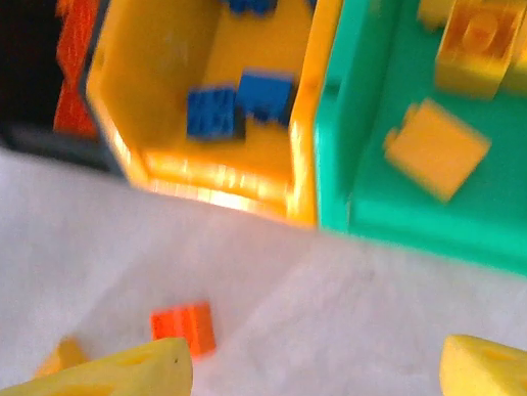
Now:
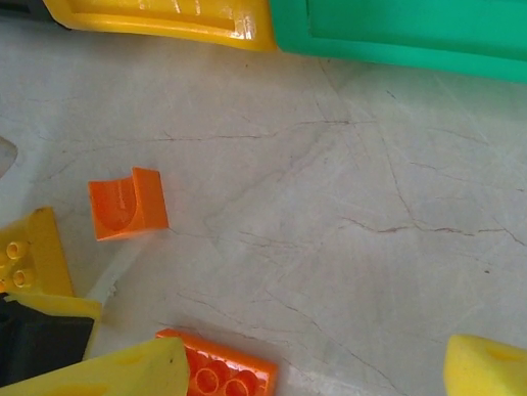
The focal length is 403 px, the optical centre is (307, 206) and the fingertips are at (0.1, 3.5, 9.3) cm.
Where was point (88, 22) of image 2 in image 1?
[160, 187]
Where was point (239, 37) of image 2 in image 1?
[289, 214]
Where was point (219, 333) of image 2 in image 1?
out of view
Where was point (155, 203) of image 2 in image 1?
[206, 330]
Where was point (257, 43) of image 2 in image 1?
[304, 220]
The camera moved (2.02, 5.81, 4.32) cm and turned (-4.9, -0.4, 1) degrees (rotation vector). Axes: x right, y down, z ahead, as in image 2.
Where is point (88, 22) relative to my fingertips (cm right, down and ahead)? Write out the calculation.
Same point in image 1: (160, 187)
Lens distortion: small
Without the rotation = (160, 187) rotated by (4.9, 0.4, -1) degrees = (161, 155)
Shift in y = 155 − 22 = 133 px
Pixels from centre = 155 − 206 = -51 px
Depth = (focal length × move down − pixels from centre × move ahead) / shift = (403 × 5.81 − (-51) × 4.32) / 133 = (2341.43 − (-220.32)) / 133 = 2561.75 / 133 = 19.3 cm
Right of the camera ≈ -10.7 cm
Down from the camera ≈ -8.9 cm
Offset = (right, down, depth) − fingertips = (-10.7, -8.9, 19.3) − (0.1, 3.5, 9.3) = (-10.8, -12.4, 10.0) cm
Would the fingertips close on that exact spot? no
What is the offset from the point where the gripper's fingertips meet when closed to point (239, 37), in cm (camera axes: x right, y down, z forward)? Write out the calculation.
Same point in image 1: (289, 214)
Lens distortion: small
Without the rotation = (289, 214) rotated by (4.9, 0.4, -1) degrees = (292, 180)
Shift in y = 180 − 37 = 143 px
Pixels from centre = 180 − 206 = -26 px
Depth = (focal length × move down − pixels from centre × move ahead) / shift = (403 × 5.81 − (-26) × 4.32) / 143 = (2341.43 − (-112.32)) / 143 = 2453.75 / 143 = 17.2 cm
Right of the camera = (x − centre x) × depth / focal length = (239 − 307) × 17.2 / 403 = -2.9 cm
Down from the camera = (y − centre y) × depth / focal length = (37 − 206) × 17.2 / 403 = -7.2 cm
Offset = (right, down, depth) − fingertips = (-2.9, -7.2, 17.2) − (0.1, 3.5, 9.3) = (-3.0, -10.7, 7.9) cm
Would the fingertips close on that exact spot? no
